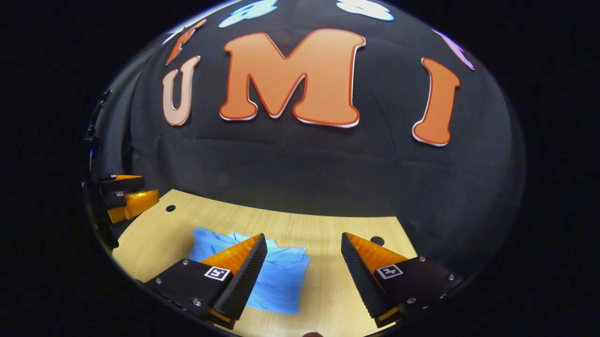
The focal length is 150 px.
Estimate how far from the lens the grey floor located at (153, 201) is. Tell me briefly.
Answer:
The camera can't see the grey floor from here.
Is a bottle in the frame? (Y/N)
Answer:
N
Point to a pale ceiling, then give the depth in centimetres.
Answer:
I can't spot any pale ceiling.
